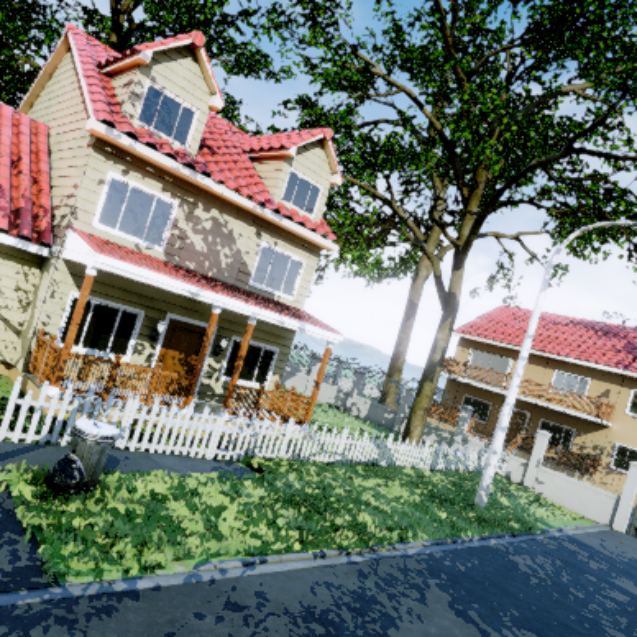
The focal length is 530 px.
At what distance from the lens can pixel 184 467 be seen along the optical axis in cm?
1029

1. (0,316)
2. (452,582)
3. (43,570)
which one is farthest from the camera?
(0,316)

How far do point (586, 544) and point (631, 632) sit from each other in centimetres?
653

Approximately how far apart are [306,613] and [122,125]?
10.7 meters

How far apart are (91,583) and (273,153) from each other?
1317cm

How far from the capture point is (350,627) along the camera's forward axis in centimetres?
654

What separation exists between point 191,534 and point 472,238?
56.6 ft

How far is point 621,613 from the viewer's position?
416 inches

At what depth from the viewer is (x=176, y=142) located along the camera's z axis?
13.3 meters

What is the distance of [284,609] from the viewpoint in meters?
6.43

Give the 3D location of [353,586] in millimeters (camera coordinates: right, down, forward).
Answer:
(484, 3926, 7733)

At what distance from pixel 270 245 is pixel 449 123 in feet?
24.4

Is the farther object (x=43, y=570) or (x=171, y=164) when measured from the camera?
(x=171, y=164)

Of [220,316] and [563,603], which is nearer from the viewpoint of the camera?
[563,603]

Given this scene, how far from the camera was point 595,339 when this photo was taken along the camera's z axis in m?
33.4

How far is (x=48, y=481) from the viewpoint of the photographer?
6936mm

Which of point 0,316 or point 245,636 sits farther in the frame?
point 0,316

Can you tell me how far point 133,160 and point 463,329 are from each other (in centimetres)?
2850

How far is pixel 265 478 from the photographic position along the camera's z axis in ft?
35.5

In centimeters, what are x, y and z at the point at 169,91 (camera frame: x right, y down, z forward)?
(-375, -567, 1287)

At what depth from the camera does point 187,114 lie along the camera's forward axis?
43.9ft

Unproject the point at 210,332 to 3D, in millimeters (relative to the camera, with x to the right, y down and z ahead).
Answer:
(-2714, 347, 12864)

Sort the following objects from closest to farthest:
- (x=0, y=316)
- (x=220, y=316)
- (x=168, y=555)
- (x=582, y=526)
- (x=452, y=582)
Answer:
1. (x=168, y=555)
2. (x=452, y=582)
3. (x=0, y=316)
4. (x=220, y=316)
5. (x=582, y=526)
